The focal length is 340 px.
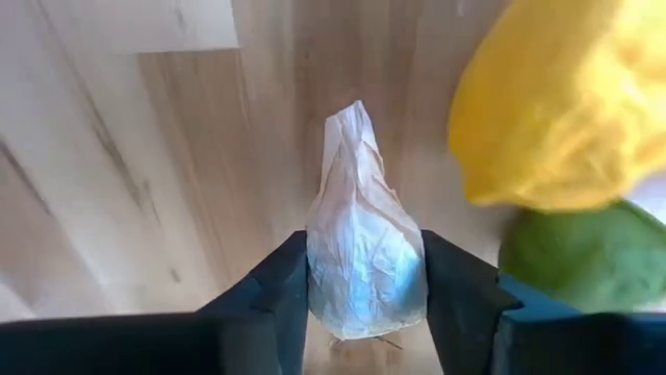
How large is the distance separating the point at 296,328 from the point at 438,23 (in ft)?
0.291

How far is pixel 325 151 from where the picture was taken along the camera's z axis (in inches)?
4.08

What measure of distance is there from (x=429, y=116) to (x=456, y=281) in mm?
57

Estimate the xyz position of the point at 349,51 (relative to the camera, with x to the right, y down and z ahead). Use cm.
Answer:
(0.3, -4.0, 10.0)

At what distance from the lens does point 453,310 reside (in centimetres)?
7.8

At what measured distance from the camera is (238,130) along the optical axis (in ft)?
0.373

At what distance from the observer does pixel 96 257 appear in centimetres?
14.6

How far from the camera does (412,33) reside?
0.097 meters

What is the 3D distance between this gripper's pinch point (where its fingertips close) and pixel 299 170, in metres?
0.038

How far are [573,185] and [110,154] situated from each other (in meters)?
0.141

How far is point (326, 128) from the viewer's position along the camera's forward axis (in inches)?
4.11

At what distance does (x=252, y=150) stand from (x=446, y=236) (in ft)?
0.280

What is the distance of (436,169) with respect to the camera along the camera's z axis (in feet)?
0.401

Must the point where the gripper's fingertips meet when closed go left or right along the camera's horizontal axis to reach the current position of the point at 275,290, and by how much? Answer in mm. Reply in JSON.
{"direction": "left", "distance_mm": 23}

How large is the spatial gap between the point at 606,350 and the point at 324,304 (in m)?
0.063

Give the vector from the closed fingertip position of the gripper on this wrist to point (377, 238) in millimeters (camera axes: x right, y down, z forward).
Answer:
(-1, -5, -19)

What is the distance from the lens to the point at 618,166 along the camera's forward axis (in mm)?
71

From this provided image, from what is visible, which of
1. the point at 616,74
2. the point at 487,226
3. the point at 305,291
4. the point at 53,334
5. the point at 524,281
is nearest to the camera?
the point at 53,334

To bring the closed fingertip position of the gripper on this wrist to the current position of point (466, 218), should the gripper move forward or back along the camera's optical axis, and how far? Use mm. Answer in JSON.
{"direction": "forward", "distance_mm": 26}

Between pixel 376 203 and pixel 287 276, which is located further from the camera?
pixel 376 203

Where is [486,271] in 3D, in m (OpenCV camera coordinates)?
(0.033, 0.019, 0.077)

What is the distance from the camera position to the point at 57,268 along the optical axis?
15.0 cm

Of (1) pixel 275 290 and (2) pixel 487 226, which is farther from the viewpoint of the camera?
(2) pixel 487 226

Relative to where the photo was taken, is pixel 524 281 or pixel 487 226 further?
pixel 487 226

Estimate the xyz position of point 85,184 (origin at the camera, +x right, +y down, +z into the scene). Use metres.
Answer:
(-0.095, -0.001, 0.125)

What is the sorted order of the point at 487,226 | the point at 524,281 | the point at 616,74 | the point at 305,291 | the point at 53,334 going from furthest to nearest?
the point at 487,226
the point at 524,281
the point at 305,291
the point at 616,74
the point at 53,334

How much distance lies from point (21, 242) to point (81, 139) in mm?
65
